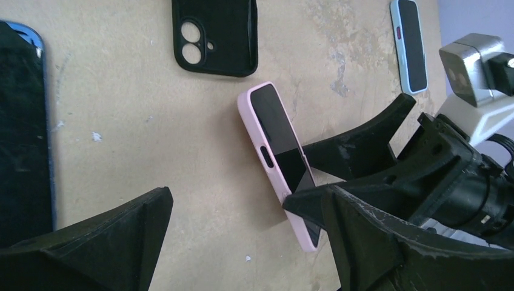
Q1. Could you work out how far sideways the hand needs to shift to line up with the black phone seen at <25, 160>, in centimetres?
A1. left by 12.7

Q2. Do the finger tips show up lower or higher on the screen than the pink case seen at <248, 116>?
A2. Lower.

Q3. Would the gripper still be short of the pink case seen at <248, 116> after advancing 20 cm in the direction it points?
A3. No.

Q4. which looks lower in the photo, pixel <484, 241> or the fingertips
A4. Pixel <484, 241>.

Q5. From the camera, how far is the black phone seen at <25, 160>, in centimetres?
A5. 14.8

